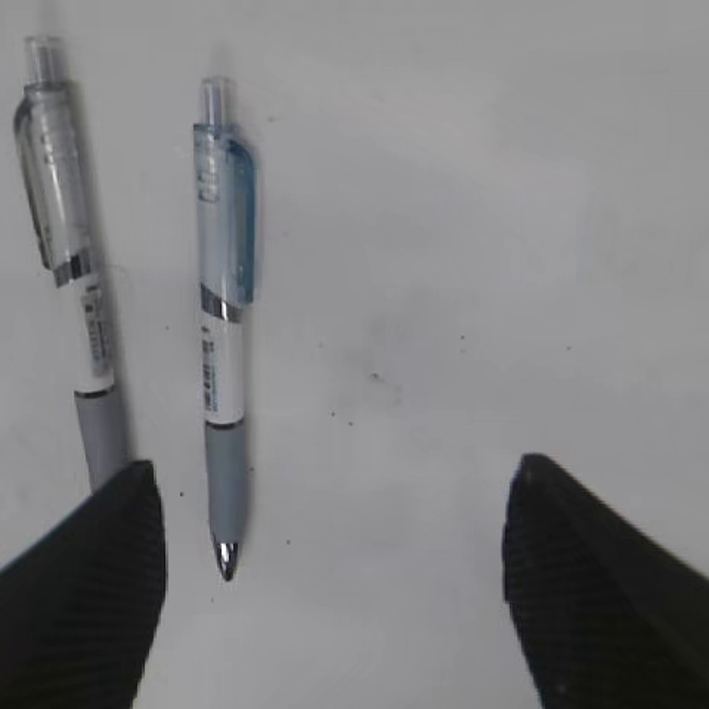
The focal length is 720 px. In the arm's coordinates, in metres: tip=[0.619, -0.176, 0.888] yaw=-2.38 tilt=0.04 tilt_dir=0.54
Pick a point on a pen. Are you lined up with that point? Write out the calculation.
Pen: at (43, 124)
Spot straight below the gripper: (336, 279)
Gap right in the picture ≈ -0.075 m
Gap up in the picture ≈ 0.043 m
Picture right, in the arm's axes = (cos(yaw), sin(yaw)) = (cos(-2.38), sin(-2.38)) = (-0.724, -0.690)
Picture up, in the arm's axes = (-sin(yaw), cos(yaw)) = (0.690, -0.724)
Move = gap right × picture right + gap up × picture up = -0.075 × (-0.724, -0.690) + 0.043 × (0.690, -0.724) = (0.084, 0.021) m
Goal = tip + move = (0.619, -0.176) + (0.084, 0.021) = (0.703, -0.155) m
Length of the move = √(0.084² + 0.021²) = 0.087 m
Lined up (within 0.02 m)? 0.087 ≥ 0.02, so no
